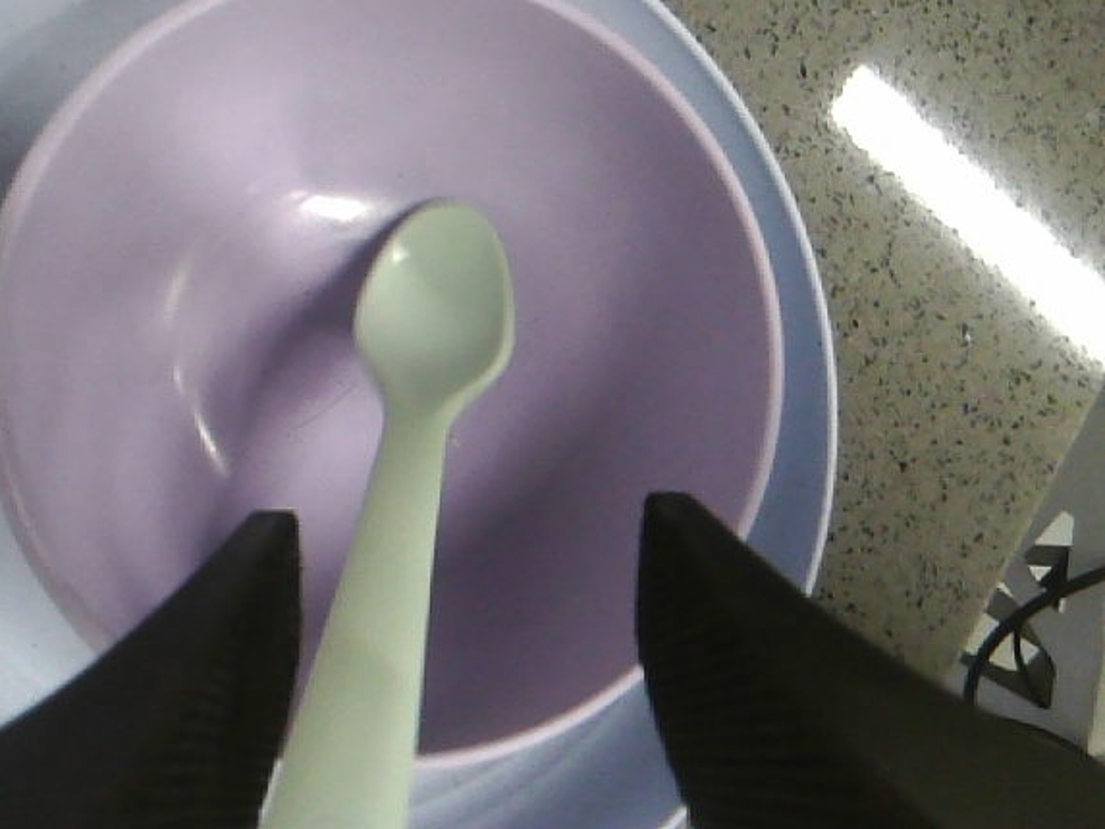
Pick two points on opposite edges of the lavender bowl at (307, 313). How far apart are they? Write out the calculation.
True size ≈ 13.1 cm
Opposite edges: (4, 204), (766, 479)
Apparent size = √((766 - 4)² + (479 - 204)²) = 810 px
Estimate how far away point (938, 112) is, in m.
0.256
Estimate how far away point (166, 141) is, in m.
0.162
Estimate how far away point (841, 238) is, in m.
0.244
